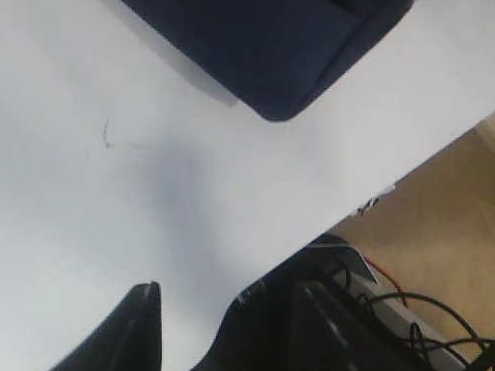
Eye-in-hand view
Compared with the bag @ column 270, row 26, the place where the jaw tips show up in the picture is lower.
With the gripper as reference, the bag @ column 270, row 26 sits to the right.
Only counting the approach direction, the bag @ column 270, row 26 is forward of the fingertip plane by 169 mm.
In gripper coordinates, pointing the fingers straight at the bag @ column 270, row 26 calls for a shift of 23 mm right and 63 mm up.
